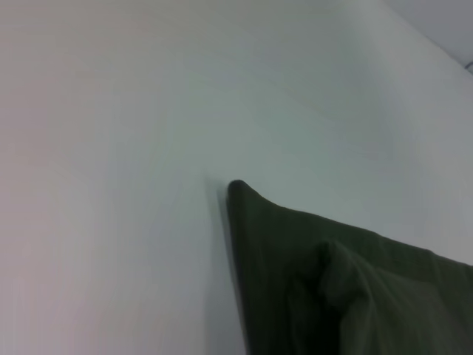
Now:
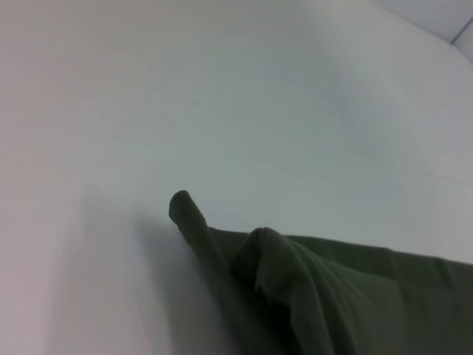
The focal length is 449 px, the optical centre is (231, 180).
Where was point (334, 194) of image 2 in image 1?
[344, 169]
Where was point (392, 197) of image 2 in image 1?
[398, 186]
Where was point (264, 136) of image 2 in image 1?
[284, 100]
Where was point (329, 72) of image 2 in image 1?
[351, 59]
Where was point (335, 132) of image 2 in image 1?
[351, 114]
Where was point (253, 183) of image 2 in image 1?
[270, 140]
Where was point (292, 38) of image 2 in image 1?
[320, 19]
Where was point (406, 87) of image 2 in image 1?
[420, 92]
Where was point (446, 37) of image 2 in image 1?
[461, 60]
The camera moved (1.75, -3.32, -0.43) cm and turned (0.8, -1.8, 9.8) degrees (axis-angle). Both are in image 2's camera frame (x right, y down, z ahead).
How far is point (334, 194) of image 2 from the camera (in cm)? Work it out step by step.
In image 1: (344, 169)
Lens distortion: small
With the camera's turn undone = (344, 169) rotated by (-0.8, 1.8, -9.8) degrees = (356, 155)
Parallax in y = 155 − 194 = -39 px
Pixels from centre = 155 − 180 = -25 px
Depth = (focal length × move down − pixels from centre × move ahead) / parallax = (449 × (-3.32) − (-25) × (-0.43)) / (-39) = (-1490.68 − 10.75) / (-39) = -1501.43 / (-39) = 38.5 cm
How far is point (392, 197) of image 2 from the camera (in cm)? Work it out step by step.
In image 1: (398, 186)
Lens distortion: small
With the camera's turn undone = (398, 186) rotated by (-0.8, 1.8, -9.8) degrees = (413, 162)
Parallax in y = 162 − 197 = -35 px
Pixels from centre = 162 − 180 = -18 px
Depth = (focal length × move down − pixels from centre × move ahead) / parallax = (449 × (-3.32) − (-18) × (-0.43)) / (-35) = (-1490.68 − 7.74) / (-35) = -1498.42 / (-35) = 42.8 cm
